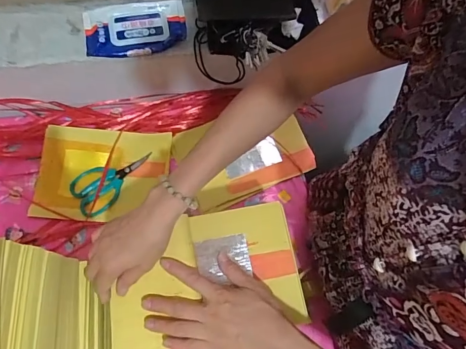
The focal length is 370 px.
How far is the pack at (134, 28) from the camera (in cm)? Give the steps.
Opposite edges: (84, 34), (185, 23)
True size across the view ≈ 17.5 cm
Apparent size = √((185 − 84)² + (34 − 23)²) = 102 px
Distance = focal length × true size / apparent size = 370 × 17.5 / 102 = 63.5 cm
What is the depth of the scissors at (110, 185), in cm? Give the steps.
Opposite edges: (72, 196), (152, 153)
True size across the view ≈ 16.4 cm
Apparent size = √((152 − 72)² + (196 − 153)²) = 91 px
Distance = focal length × true size / apparent size = 370 × 16.4 / 91 = 66.7 cm
